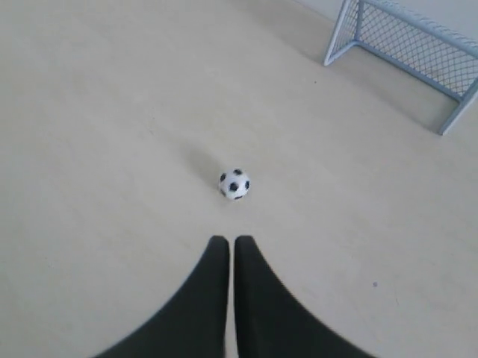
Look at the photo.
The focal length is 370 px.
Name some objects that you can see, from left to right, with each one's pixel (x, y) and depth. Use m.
1. black and white ball: [234, 184], 0.429 m
2. toy soccer goal: [444, 59], 0.537 m

